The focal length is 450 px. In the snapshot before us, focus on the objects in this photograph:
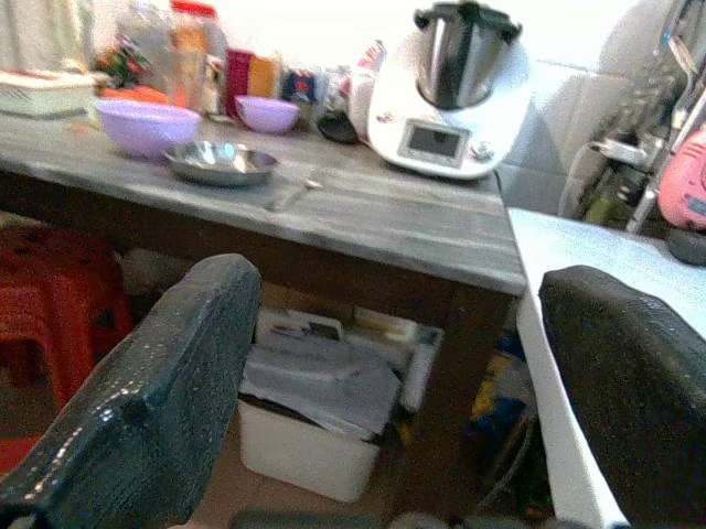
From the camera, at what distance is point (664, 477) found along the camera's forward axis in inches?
2.54

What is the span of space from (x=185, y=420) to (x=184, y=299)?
2.0cm

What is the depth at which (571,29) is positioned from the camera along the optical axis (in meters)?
0.93

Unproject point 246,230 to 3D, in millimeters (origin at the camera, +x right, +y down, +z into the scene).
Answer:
(-115, -28, 493)

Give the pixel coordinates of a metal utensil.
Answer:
[290, 195]

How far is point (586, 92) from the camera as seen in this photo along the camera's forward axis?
963mm

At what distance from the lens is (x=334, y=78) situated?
102.4cm

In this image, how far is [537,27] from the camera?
942mm

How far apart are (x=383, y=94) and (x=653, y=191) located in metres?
0.48

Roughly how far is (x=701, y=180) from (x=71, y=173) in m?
0.81

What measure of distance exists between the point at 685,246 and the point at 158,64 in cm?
113.7

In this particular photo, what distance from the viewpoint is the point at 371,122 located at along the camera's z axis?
2.710 feet

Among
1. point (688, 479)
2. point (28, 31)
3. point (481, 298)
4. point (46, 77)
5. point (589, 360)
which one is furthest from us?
point (28, 31)

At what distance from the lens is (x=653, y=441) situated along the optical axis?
6.6 centimetres

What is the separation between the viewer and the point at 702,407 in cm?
5.8

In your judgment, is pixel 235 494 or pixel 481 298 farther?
pixel 235 494

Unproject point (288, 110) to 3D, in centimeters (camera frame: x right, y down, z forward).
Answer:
(-13.1, -30.4, 93.3)

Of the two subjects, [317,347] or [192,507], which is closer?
[192,507]
